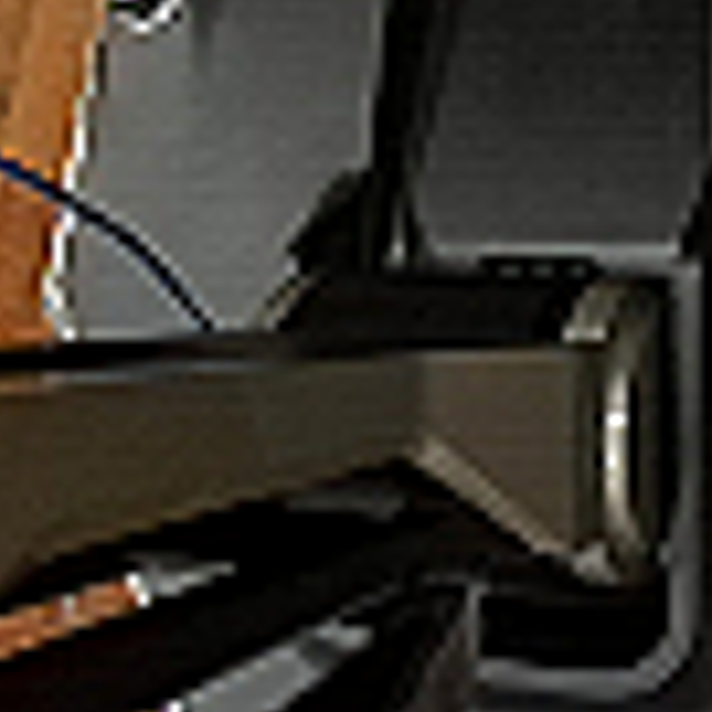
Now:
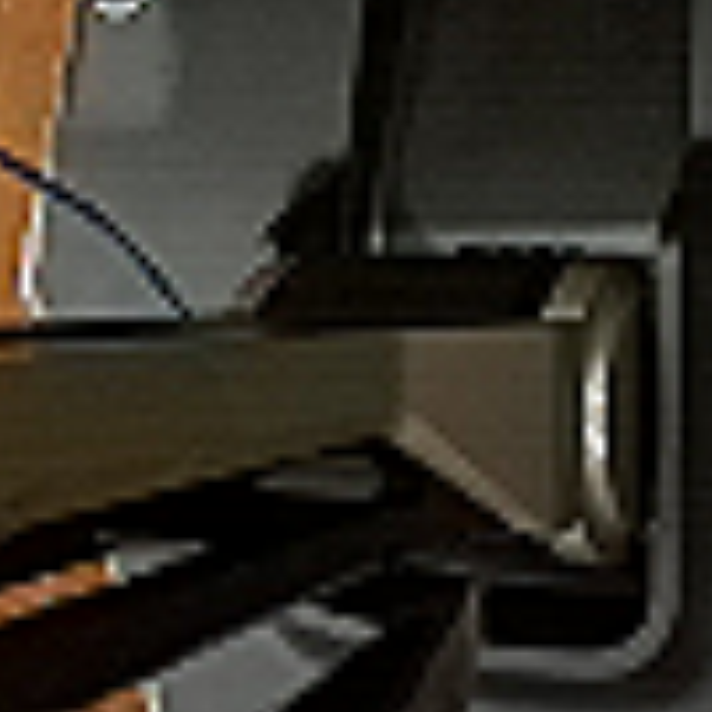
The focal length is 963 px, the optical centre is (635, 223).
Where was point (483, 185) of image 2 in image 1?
[504, 198]
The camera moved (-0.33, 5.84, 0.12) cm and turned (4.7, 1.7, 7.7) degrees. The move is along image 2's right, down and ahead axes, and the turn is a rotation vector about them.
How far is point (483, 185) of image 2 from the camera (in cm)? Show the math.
Match in image 1: (504, 198)
Lens distortion: small
With the camera's turn undone = (504, 198) rotated by (-4.7, -1.7, -7.7) degrees = (478, 297)
Shift in y = 297 - 185 = 112 px
Pixels from centre = 297 - 223 = 74 px
Depth = (focal length * move down - pixels from centre * move ahead) / shift = (963 * 5.84 - 74 * 0.12) / 112 = (5623.92 - 8.88) / 112 = 5615.04 / 112 = 50.1 cm
